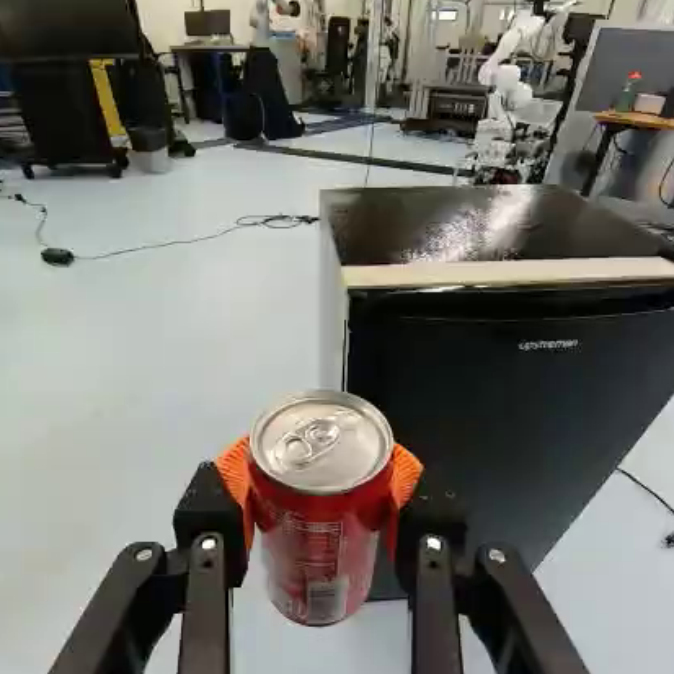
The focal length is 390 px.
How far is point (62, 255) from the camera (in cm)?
226.4
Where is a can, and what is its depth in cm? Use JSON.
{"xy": [320, 446], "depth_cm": 15.4}
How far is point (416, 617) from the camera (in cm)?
10.5
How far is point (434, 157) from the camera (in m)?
4.452
